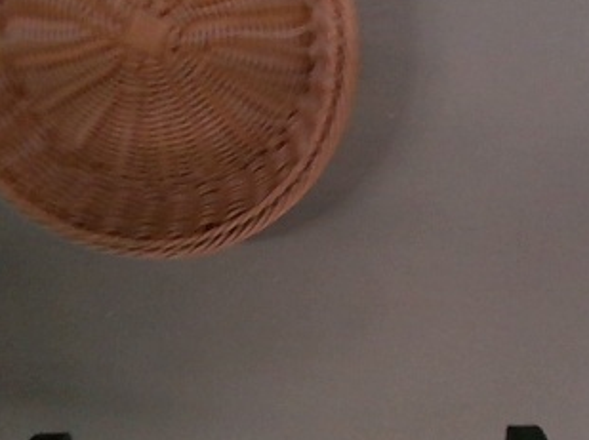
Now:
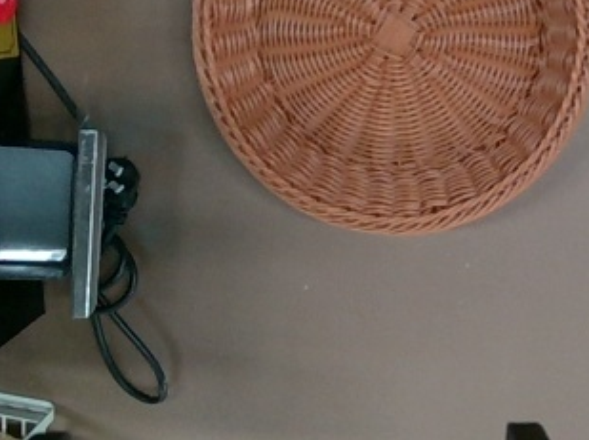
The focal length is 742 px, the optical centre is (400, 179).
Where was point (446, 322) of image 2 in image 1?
[264, 342]
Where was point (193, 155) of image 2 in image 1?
out of view
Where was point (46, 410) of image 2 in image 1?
out of view
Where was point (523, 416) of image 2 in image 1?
[361, 435]
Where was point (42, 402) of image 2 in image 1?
out of view
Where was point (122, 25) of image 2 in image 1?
out of view
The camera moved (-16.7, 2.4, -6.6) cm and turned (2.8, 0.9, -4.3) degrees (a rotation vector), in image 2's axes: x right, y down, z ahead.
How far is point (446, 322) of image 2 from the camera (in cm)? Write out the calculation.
Match in image 1: (264, 342)
Lens distortion: small
Corrected for the turn = (264, 342) rotated by (-2.8, -0.9, 4.3) degrees = (237, 370)
Shift in x = 237 - 446 = -209 px
Pixels from centre = 237 - 400 = -163 px
Depth = (focal length · move right - pixels from centre · move ahead) / shift = (742 · (-16.7) - (-163) · (-6.6)) / (-209) = (-12391.4 - 1075.8) / (-209) = -13467.2 / (-209) = 64.4 cm
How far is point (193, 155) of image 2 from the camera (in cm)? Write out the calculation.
Match in image 1: out of view, so can't triangulate
Depth by eye ≈ 62.2 cm
